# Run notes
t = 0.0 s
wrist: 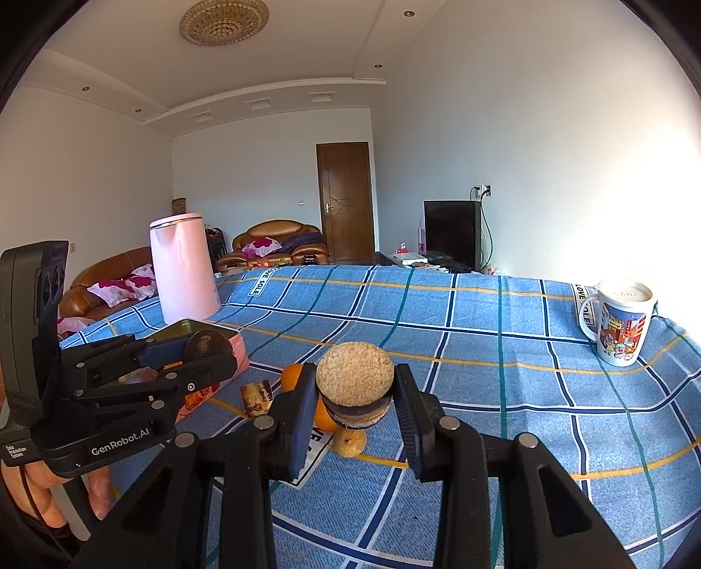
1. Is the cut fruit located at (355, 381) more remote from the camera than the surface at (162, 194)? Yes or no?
No
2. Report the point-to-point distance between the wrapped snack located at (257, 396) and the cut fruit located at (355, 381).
0.16 m
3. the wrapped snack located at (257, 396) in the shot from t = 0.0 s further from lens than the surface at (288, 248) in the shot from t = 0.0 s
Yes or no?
No
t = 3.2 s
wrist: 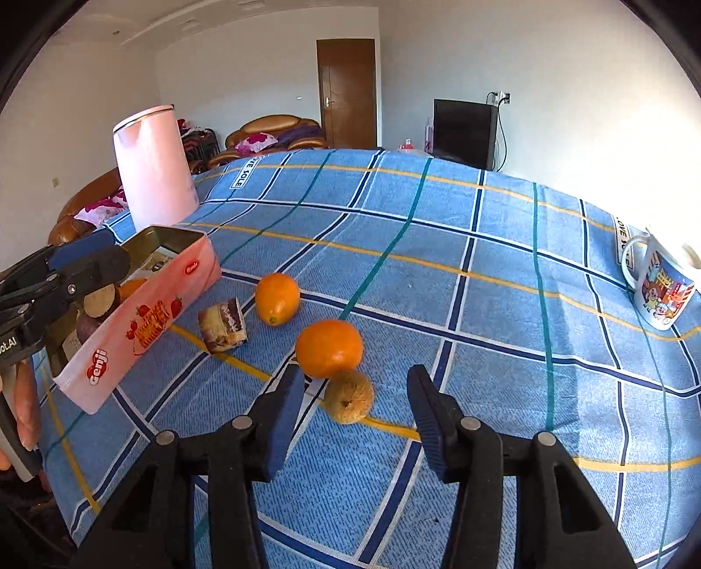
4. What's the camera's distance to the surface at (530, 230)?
0.27 m
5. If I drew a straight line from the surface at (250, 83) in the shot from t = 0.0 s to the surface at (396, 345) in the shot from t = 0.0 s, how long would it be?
3.98 m
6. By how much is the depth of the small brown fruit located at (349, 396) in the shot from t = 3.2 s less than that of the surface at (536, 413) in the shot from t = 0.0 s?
0.06 m
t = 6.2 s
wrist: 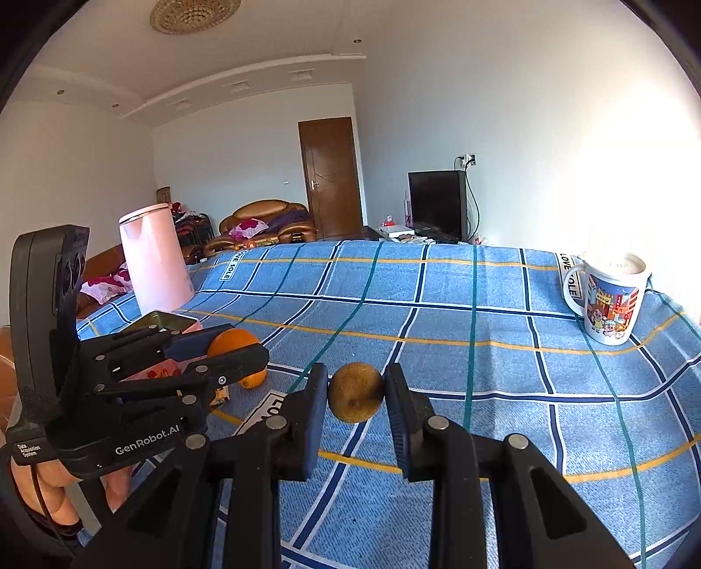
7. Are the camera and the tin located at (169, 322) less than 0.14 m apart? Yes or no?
No
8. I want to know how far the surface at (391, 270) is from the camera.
0.41 m
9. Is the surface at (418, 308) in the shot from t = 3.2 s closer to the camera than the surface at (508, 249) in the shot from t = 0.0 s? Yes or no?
Yes
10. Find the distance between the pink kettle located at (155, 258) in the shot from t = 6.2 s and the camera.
0.41 m
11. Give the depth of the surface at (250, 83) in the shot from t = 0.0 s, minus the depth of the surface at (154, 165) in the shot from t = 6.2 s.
-0.69 m
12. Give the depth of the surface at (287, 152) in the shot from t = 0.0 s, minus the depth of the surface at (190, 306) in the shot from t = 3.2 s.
3.65 m
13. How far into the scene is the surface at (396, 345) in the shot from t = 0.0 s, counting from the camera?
0.35 m
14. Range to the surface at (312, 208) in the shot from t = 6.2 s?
4.29 m
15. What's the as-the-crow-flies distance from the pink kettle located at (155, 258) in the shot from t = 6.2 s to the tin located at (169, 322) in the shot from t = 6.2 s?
0.17 m
